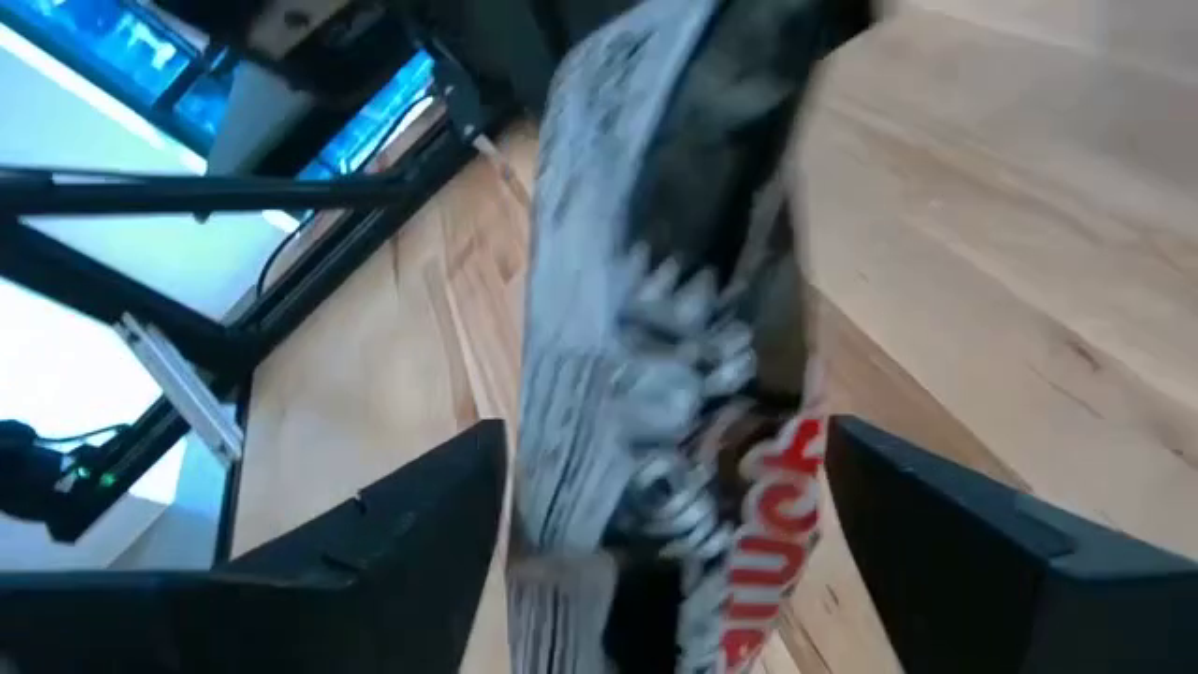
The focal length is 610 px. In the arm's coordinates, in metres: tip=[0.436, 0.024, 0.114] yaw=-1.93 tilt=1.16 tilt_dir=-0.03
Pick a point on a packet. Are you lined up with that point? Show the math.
Packet: at (628, 356)
Where the gripper would land if it went straight down: (667, 441)
Offset right in the image ≈ 0.015 m, after correcting for the viewing angle (in raw pixels, the point is left of the landing spot)
Offset up in the image ≈ -0.009 m, after correcting for the viewing angle (in raw pixels, the point is above the landing spot)
Image right, in the arm's axes = (cos(yaw), sin(yaw)) = (cos(-1.93), sin(-1.93)) = (-0.352, -0.936)
Image up, in the arm's axes = (-sin(yaw), cos(yaw)) = (0.936, -0.352)
Move = offset right × image right + offset up × image up = 0.015 × (-0.352, -0.936) + (-0.009) × (0.936, -0.352) = (-0.014, -0.011) m
Target = tip + move = (0.436, 0.024) + (-0.014, -0.011) = (0.422, 0.013) m
Length of the move = √((-0.014)² + (-0.011)²) = 0.018 m
Lined up (within 0.02 m)? 0.018 < 0.02, so yes
